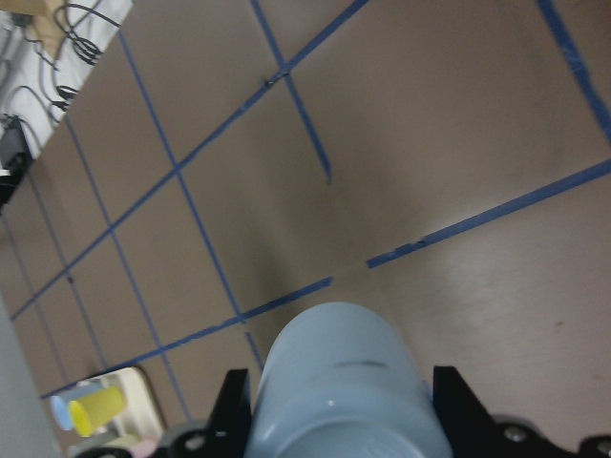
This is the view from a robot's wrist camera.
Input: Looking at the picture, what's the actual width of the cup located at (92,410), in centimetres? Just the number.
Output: 6.3
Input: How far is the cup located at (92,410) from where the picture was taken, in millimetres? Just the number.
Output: 856
